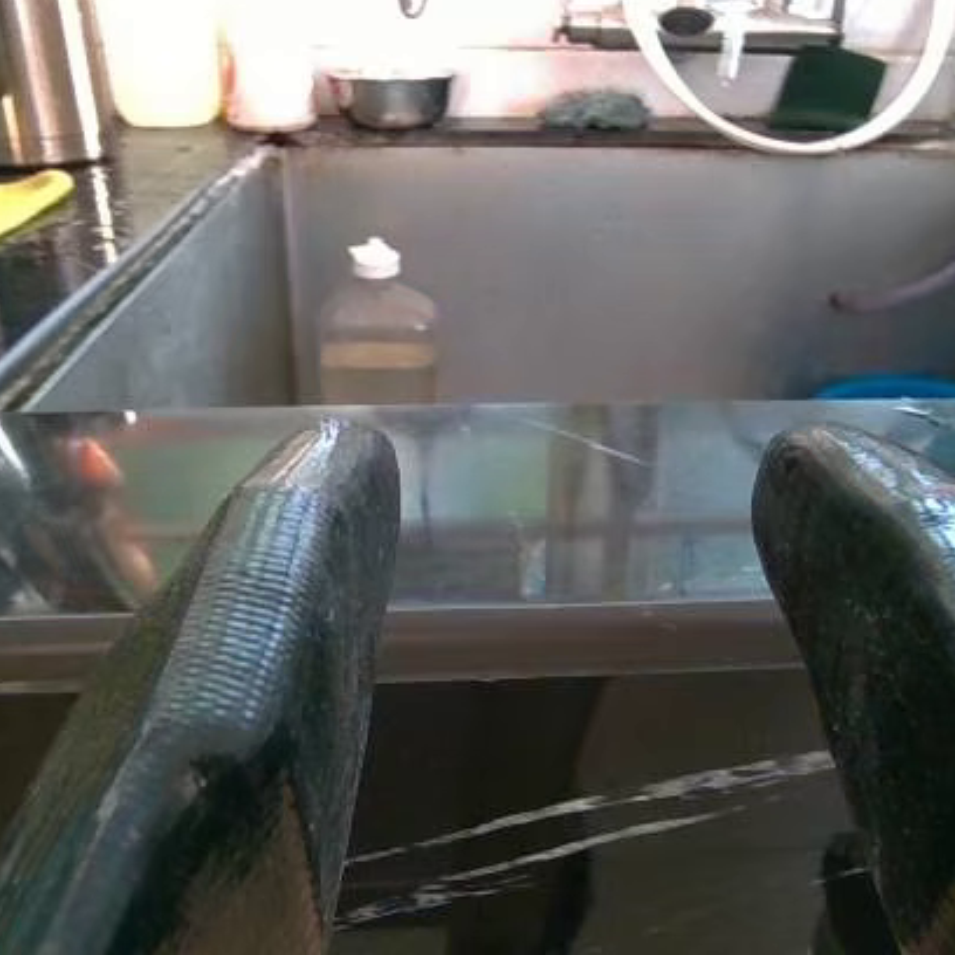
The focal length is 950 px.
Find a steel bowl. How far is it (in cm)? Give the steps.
Position in the image: (392, 101)
Endpoints: (335, 100), (448, 100)
Size in the image = 448 - 335 = 113 px
Physical size ≈ 7.2 cm
Distance from the camera = focal length × physical size / size in the image = 950 × 7.2 / 113 = 60.5 cm
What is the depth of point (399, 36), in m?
0.640
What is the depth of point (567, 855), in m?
0.185
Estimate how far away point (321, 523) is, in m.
0.074
